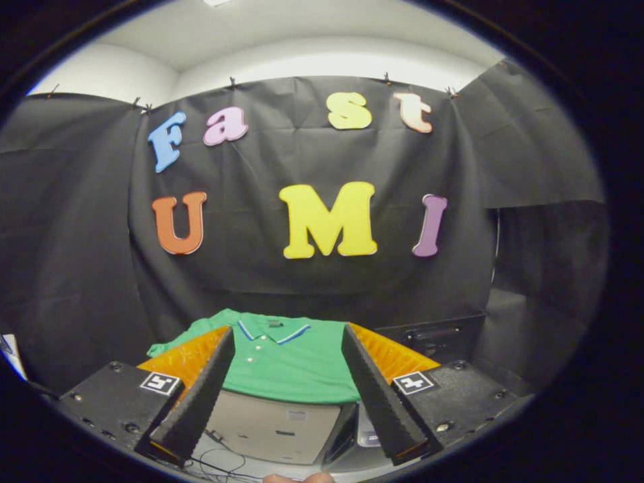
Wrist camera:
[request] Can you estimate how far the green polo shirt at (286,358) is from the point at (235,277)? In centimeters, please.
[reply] roughly 60 centimeters
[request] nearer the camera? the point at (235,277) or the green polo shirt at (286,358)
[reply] the green polo shirt at (286,358)
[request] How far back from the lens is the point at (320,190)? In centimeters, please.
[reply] roughly 81 centimeters
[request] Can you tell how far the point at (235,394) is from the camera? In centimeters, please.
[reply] roughly 25 centimeters
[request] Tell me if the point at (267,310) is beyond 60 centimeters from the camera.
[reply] yes
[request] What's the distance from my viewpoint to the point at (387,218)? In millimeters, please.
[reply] roughly 832 millimeters
